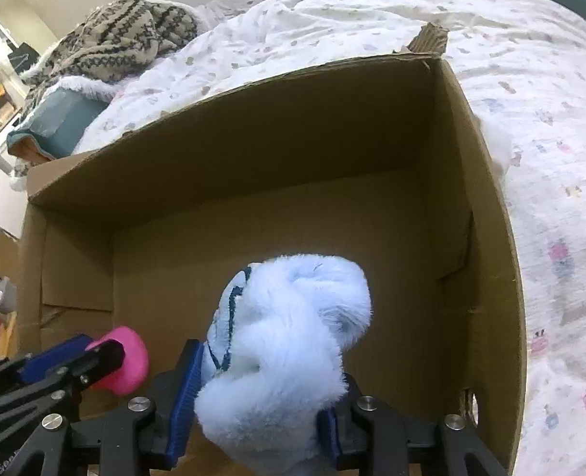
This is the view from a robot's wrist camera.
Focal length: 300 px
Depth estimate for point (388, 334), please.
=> 17.1 cm.
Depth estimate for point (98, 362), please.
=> 12.5 cm.
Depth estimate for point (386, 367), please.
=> 16.5 cm.
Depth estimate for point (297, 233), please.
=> 20.5 cm.
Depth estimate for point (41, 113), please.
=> 36.6 cm.
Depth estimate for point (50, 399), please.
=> 7.3 cm.
